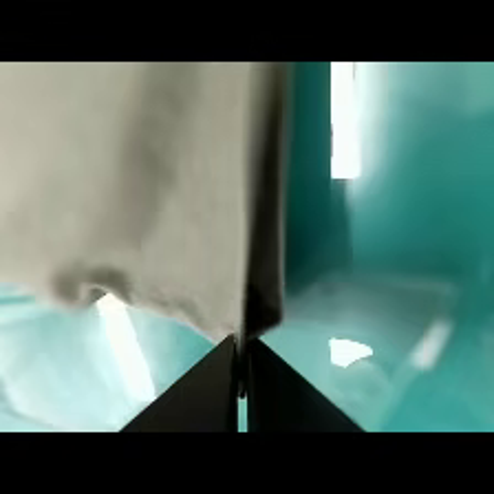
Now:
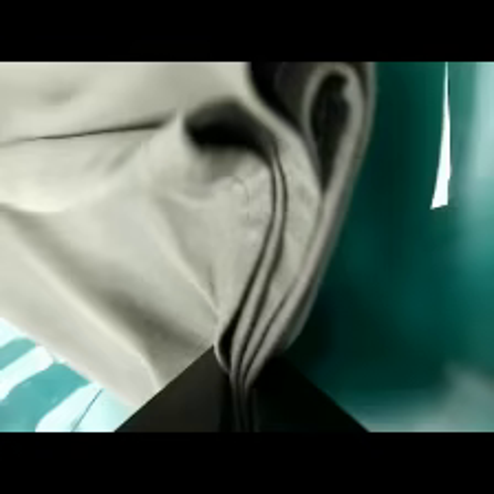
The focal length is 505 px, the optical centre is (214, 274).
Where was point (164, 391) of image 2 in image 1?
on the gripper
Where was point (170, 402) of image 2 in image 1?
on the gripper
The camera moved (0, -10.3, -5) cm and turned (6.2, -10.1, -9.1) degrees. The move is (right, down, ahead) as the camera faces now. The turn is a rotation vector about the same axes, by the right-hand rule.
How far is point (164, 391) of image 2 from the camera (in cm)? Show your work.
Same point in image 1: it moves with the camera, so can't triangulate
Depth by eye ≈ 12.3 cm
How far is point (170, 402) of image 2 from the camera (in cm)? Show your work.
Same point in image 1: it moves with the camera, so can't triangulate
Depth by eye ≈ 11.7 cm
